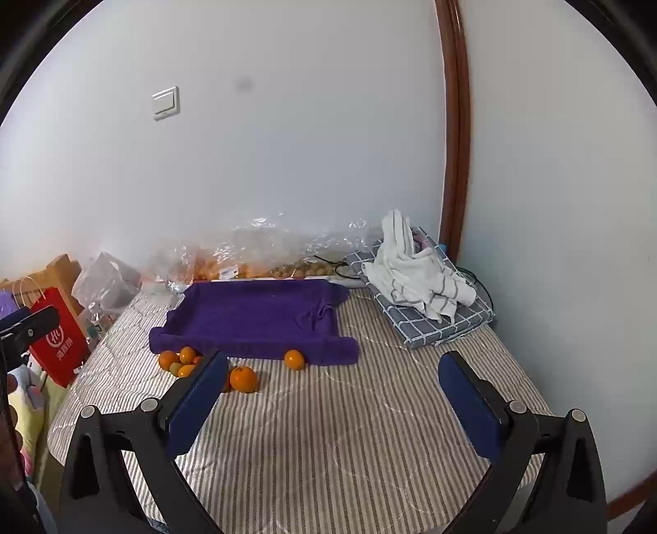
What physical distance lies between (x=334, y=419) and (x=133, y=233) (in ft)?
2.67

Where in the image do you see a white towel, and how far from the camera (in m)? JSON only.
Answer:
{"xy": [415, 279], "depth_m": 0.471}

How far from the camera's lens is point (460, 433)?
264 millimetres

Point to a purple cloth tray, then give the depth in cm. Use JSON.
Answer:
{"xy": [255, 318], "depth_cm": 49.8}

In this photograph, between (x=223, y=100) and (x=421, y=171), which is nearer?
(x=223, y=100)

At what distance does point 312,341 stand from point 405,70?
698mm

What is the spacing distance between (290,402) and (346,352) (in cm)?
12.1

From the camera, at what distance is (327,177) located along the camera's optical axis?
62.8 cm

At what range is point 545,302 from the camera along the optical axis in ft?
1.20

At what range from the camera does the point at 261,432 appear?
28.4 cm

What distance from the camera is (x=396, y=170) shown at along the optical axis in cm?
63.2

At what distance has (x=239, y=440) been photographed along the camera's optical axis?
10.55 inches

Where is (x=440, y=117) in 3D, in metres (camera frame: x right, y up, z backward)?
(0.301, 0.452, -0.555)

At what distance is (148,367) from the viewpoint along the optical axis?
363 mm

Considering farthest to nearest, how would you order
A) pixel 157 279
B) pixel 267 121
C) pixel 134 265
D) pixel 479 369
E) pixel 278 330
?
1. pixel 134 265
2. pixel 157 279
3. pixel 267 121
4. pixel 278 330
5. pixel 479 369

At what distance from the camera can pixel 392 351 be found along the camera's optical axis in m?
0.41

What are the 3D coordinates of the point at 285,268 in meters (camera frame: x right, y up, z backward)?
(-0.121, 0.028, -0.636)

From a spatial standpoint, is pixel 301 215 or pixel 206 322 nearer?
pixel 206 322

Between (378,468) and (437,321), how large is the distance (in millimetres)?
291
